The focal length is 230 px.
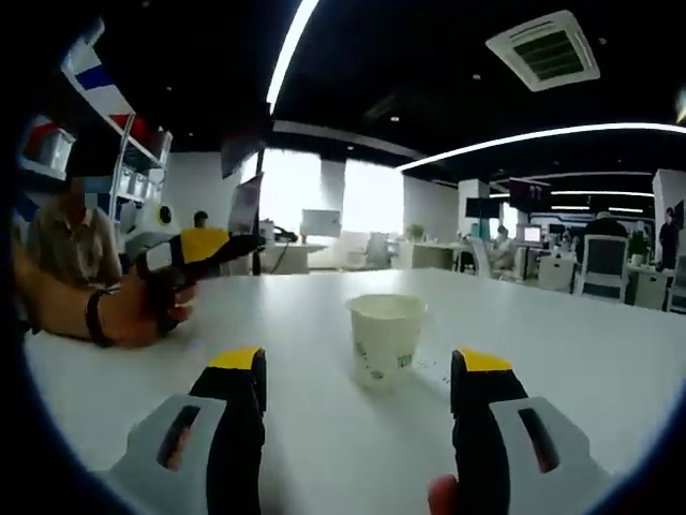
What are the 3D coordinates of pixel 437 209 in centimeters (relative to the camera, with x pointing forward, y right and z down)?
(629.6, 238.7, -114.7)

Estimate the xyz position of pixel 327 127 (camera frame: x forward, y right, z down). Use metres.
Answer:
(3.861, -0.544, -2.312)

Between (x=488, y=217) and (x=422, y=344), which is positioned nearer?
(x=422, y=344)

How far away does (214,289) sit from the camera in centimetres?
49.6

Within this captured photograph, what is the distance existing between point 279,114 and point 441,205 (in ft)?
16.473

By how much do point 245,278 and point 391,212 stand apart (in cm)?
530.8

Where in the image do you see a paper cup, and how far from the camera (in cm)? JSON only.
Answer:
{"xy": [385, 336], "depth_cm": 17.1}

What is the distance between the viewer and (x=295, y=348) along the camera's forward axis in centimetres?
26.3

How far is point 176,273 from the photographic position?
0.538ft

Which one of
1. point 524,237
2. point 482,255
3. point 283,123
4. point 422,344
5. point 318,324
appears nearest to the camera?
point 422,344

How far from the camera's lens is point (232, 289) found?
0.515 meters

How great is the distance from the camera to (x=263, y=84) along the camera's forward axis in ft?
7.553

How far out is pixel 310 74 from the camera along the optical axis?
2.331 meters

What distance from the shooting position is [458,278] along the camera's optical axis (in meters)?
0.761

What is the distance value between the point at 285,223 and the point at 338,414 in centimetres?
462.0

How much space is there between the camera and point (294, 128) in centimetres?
368.2

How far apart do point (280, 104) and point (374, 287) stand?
3663 mm

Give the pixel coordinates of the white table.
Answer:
(557, 343)

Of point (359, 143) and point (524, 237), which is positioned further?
point (359, 143)
